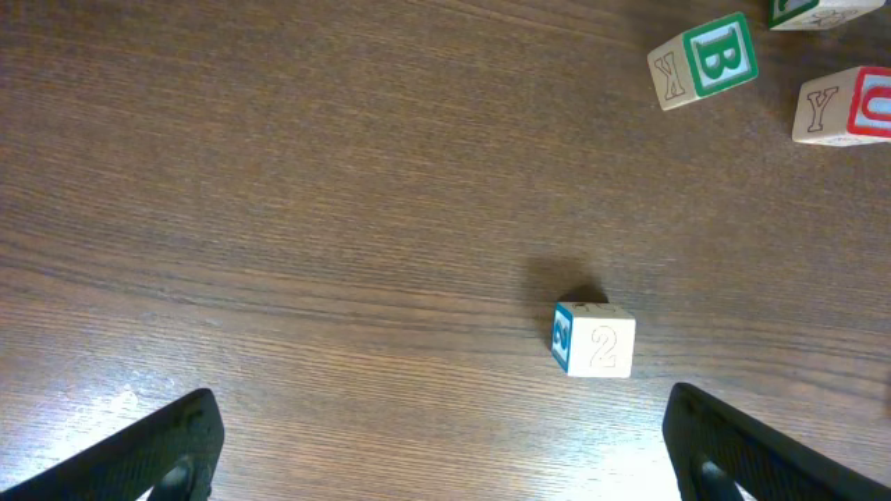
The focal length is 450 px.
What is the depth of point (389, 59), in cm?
22.1
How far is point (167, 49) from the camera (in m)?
0.215
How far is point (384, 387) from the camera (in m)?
0.241
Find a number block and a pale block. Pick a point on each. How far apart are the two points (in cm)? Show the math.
Number block: at (592, 334), depth ≈ 21.1 cm
Pale block: at (842, 112), depth ≈ 20.7 cm
Gap in the image plane ≈ 15.5 cm
Depth gap = 21.1 − 20.7 = 0.4 cm
Total distance = √(gap in the image plane² + depth gap²) = √(15.5² + 0.4²) = 15.5 cm
